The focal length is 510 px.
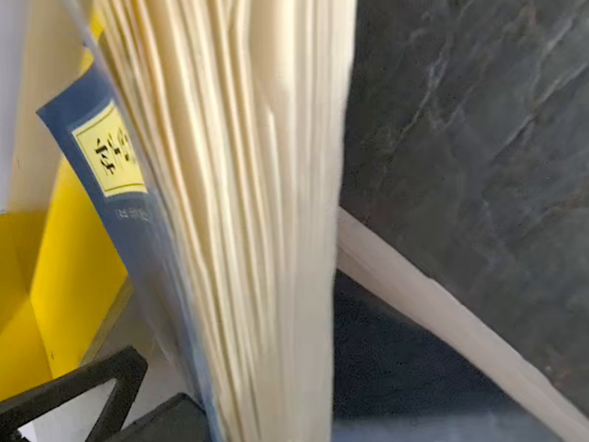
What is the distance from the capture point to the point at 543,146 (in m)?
0.106

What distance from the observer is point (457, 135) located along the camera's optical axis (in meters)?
0.121

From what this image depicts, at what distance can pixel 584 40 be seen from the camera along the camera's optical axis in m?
0.098

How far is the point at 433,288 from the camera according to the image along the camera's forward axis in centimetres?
13.3

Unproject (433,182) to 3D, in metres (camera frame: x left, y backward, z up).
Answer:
(-0.033, -0.127, 0.009)

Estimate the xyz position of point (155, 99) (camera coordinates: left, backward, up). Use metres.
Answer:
(0.021, -0.074, 0.017)

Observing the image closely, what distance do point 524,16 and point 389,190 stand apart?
49 mm

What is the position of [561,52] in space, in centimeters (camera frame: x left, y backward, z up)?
(-5.0, -10.1, 3.0)

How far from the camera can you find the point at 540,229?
0.359 feet

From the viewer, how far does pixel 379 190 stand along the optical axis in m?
0.141

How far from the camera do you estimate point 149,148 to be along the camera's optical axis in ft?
0.250

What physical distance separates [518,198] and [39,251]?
0.422 m

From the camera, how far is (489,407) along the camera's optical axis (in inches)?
4.96

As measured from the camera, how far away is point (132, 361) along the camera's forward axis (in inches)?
8.27
